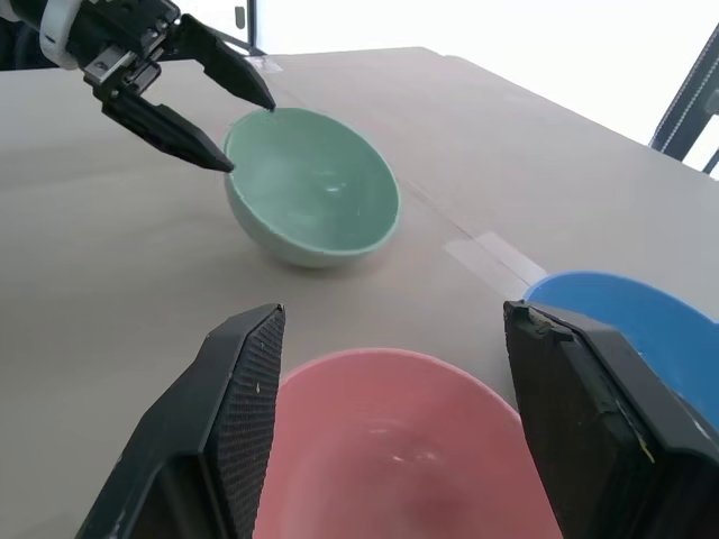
Is the gap between the camera and the green bowl located at (316, 185) smaller than 9 inches?
A. No
B. Yes
A. No
What's the camera depth reading for the pink bowl located at (393, 450)?
A. 4.1 inches
B. 8.6 inches
B. 8.6 inches
Please determine how far apart the pink bowl located at (393, 450) and the green bowl located at (316, 185) are.
A. 4.8 inches
B. 9.1 inches
B. 9.1 inches
